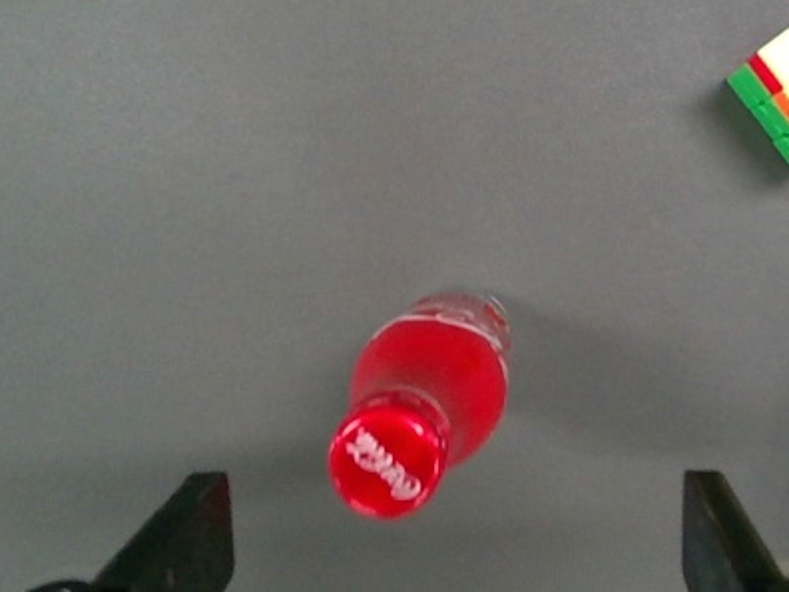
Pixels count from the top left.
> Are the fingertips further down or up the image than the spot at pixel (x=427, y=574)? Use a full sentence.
In the image, the fingertips appear further up.
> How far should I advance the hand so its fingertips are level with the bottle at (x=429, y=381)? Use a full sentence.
The fingertips would draw level with the bottle at (x=429, y=381) after a forward move of 59 mm.
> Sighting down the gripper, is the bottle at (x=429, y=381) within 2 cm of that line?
Yes
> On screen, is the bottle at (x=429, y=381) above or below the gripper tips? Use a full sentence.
In the image, the bottle at (x=429, y=381) is above the gripper tips.
